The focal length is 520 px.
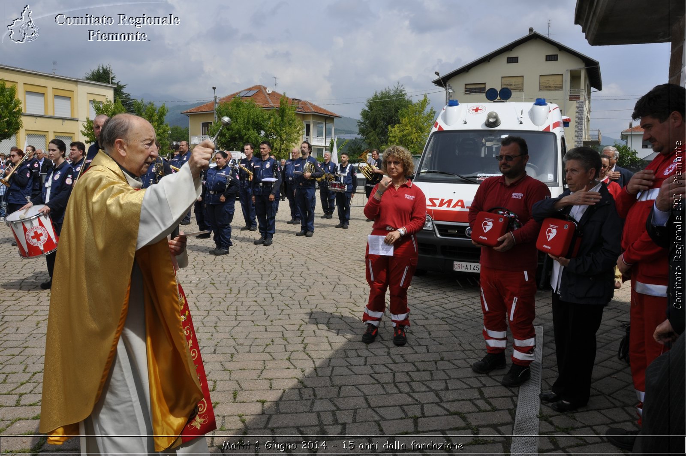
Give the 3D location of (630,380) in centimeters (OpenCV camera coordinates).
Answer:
(253, 134, 460)

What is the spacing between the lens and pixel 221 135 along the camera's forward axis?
5003 cm

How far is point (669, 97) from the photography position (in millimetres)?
2881

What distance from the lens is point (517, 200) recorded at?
4699mm

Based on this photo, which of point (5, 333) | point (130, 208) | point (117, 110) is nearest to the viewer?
point (130, 208)

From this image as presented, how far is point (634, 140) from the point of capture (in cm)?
349

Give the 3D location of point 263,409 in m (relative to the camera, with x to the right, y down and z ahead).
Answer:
(-0.60, 1.36, 3.91)

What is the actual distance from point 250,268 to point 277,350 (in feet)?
14.3

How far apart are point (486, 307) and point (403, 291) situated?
3.28ft

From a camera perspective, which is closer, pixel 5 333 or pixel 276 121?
pixel 5 333

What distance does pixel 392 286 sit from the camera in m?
5.50

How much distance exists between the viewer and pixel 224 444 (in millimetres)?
3443

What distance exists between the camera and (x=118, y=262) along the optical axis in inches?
95.1

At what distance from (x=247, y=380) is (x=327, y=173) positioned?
11835 millimetres

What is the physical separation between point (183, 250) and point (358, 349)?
2.67 m

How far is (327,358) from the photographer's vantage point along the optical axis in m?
4.99

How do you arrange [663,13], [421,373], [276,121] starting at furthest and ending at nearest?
[276,121] > [421,373] > [663,13]

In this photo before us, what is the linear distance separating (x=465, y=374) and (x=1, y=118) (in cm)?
2072

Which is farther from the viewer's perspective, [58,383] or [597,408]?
[597,408]

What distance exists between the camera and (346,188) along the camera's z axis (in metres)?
15.4

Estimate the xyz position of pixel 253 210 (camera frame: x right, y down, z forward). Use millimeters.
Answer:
(-2498, -477, 14508)

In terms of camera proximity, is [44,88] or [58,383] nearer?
[58,383]

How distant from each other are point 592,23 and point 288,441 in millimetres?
3912
